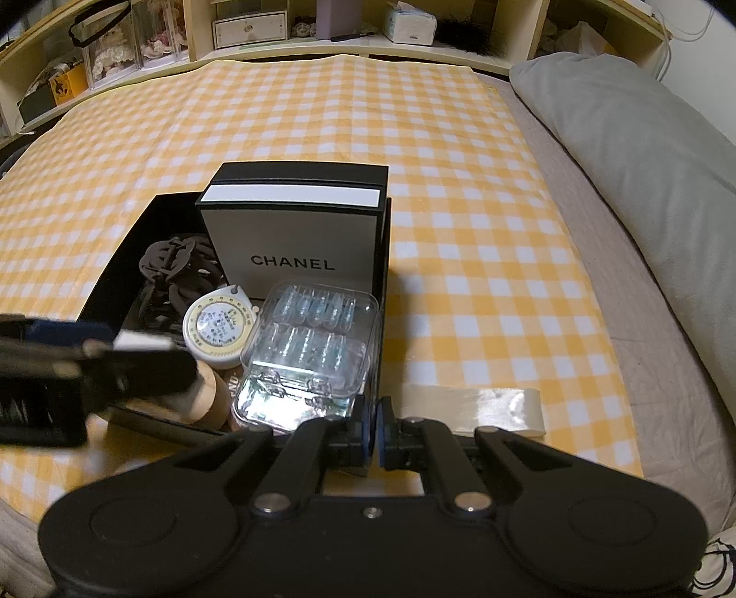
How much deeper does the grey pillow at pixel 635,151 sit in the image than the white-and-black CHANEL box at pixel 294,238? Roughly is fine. 4 inches
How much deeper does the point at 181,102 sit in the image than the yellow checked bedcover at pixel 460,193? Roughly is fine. 3 inches
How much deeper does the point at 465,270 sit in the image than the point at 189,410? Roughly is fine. 4 inches
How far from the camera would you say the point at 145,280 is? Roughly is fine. 9 inches
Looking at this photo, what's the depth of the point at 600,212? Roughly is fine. 14 inches
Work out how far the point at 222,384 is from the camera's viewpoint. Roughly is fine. 8 inches
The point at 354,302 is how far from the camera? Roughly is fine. 9 inches
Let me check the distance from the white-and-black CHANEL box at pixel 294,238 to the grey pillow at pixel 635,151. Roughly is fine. 17 inches
